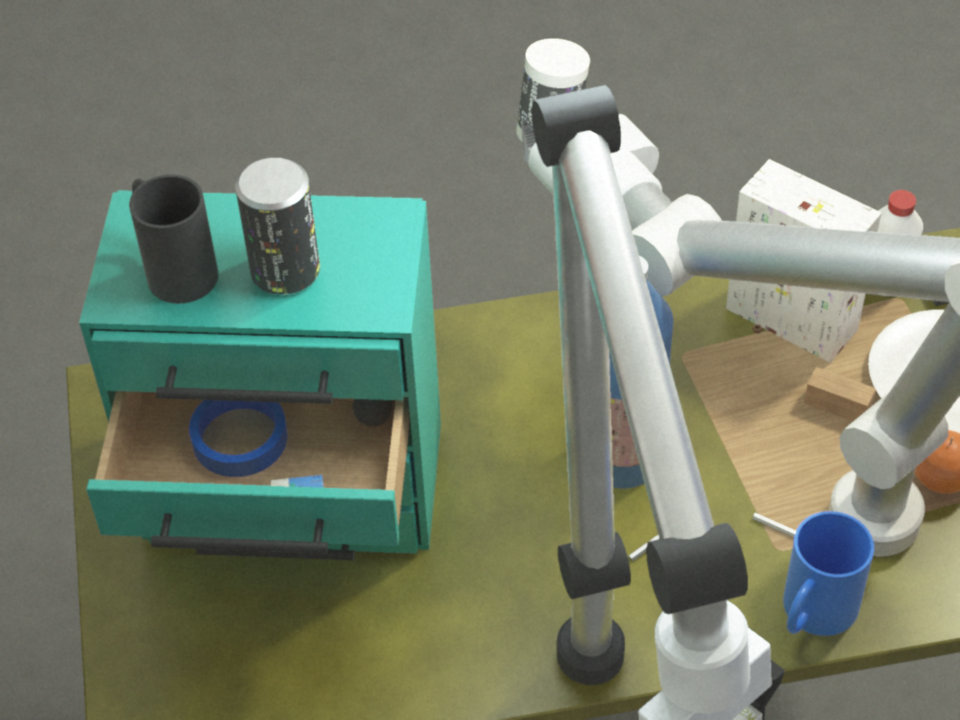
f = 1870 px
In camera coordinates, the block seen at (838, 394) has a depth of 2.07 m.
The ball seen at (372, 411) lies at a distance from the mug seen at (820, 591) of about 0.48 m.
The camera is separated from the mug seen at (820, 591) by 1.85 m.
